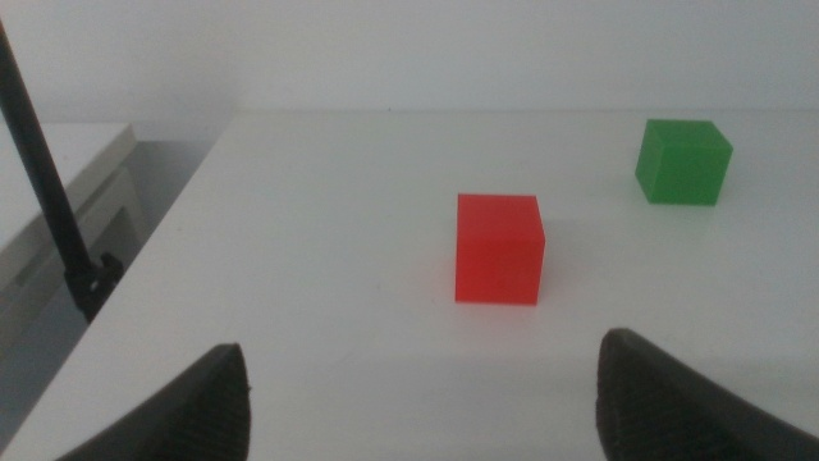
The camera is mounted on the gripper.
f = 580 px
The gripper's remaining advance to be level with the green cube at (685, 163) is 33.8 cm.
The gripper's remaining advance to be level with the red cube at (499, 250) is 21.8 cm.
The gripper's remaining advance to be level with the dark pole at (45, 181) is 32.8 cm.
